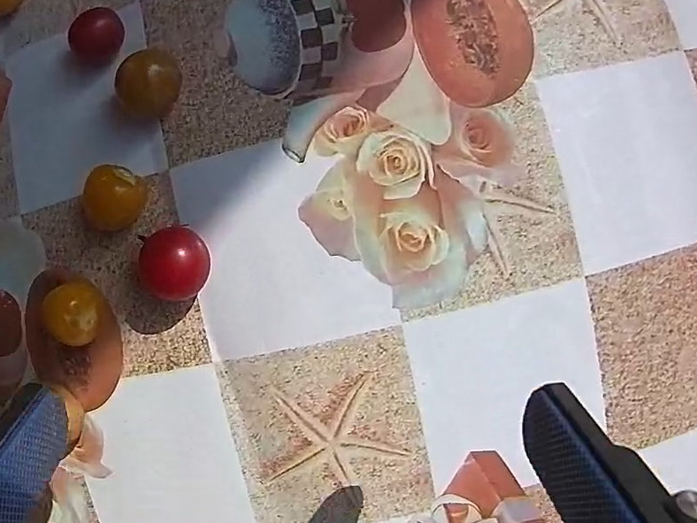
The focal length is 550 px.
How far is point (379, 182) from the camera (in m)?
0.17
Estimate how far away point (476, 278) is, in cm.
16.4
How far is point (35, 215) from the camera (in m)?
0.19
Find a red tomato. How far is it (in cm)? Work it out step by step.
Position in the image: (175, 263)
Edges: (174, 226), (174, 300)
Apparent span = 300 - 226 = 74 px
True span ≈ 2.2 cm
Distance from the camera = focal length · true span / apparent span = 550 · 2.2 / 74 = 16.4 cm
